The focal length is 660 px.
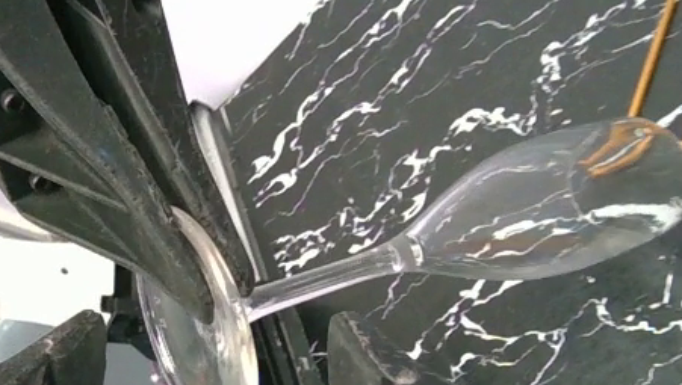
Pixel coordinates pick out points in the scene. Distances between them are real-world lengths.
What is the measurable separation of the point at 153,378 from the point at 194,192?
525 millimetres

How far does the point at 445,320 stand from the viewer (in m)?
0.47

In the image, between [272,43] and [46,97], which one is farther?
[272,43]

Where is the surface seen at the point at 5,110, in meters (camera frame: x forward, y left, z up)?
(0.170, 0.092, 0.023)

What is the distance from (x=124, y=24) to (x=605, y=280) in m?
0.34

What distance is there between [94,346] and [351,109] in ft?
1.61

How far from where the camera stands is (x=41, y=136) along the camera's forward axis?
17.9 cm

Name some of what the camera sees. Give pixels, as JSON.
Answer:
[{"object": "clear wine glass", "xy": [543, 200]}]

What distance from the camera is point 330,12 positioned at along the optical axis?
0.67 m

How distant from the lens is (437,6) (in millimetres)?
582

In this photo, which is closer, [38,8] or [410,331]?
[38,8]

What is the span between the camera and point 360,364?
10.7 cm

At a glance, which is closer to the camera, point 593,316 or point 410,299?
point 593,316

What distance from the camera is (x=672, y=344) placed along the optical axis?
0.38 metres

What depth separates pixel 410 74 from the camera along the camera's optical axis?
573 mm

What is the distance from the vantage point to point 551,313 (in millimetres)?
424

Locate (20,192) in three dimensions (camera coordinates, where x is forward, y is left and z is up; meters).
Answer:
(0.188, 0.097, 0.000)

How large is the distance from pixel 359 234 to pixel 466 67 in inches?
6.12
